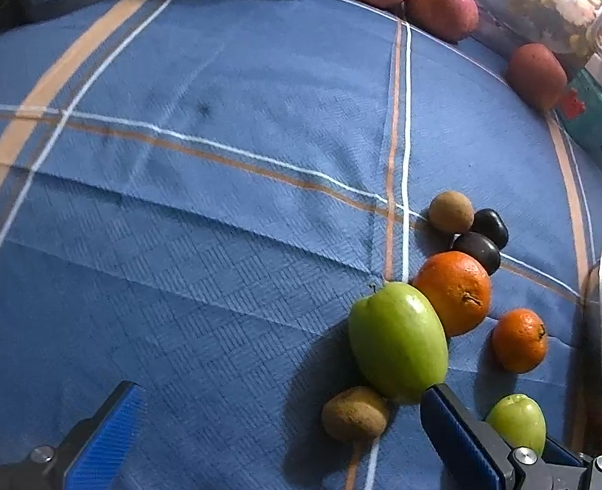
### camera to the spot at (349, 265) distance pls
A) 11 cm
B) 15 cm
B)

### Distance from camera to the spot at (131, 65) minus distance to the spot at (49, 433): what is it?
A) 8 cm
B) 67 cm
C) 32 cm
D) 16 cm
A)

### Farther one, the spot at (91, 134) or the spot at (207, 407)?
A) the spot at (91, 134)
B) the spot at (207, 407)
A)

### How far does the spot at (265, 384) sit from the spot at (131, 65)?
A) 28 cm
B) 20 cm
B)

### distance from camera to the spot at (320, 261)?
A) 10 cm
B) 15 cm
B)

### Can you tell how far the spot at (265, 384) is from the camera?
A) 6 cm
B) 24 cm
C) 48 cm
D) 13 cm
D)

